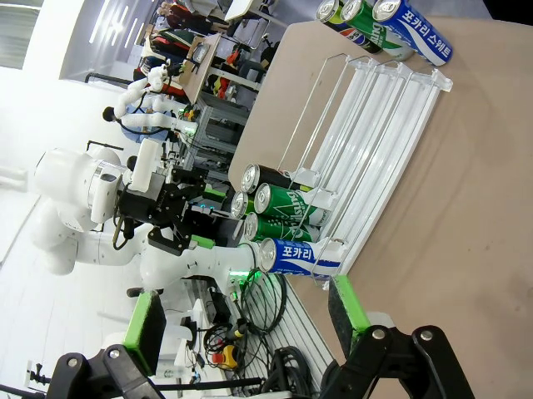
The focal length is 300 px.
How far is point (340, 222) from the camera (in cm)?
51.6
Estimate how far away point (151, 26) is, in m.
5.717
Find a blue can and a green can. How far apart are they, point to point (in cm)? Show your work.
Blue can: pixel (408, 24), depth ≈ 31.8 cm
Green can: pixel (284, 204), depth ≈ 49.1 cm
Gap in the image plane ≈ 28.4 cm
Depth gap = 49.1 - 31.8 = 17.3 cm
Total distance = √(gap in the image plane² + depth gap²) = √(28.4² + 17.3²) = 33.3 cm
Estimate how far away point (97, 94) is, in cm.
331.6
